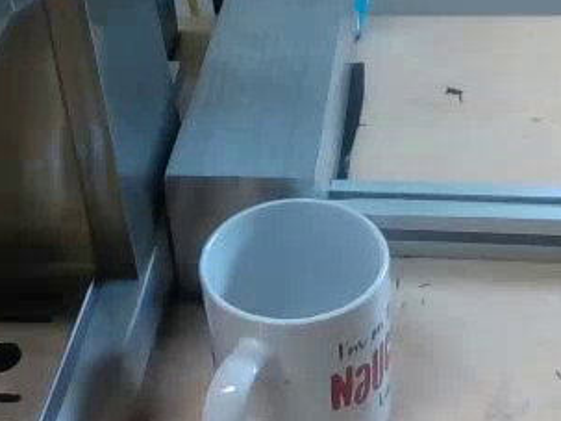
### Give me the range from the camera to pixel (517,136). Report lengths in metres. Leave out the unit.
0.693

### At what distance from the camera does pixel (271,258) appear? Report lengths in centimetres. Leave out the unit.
51.8

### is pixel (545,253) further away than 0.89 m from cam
no

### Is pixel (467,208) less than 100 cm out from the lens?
yes

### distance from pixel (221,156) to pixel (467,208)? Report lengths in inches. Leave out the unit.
5.4

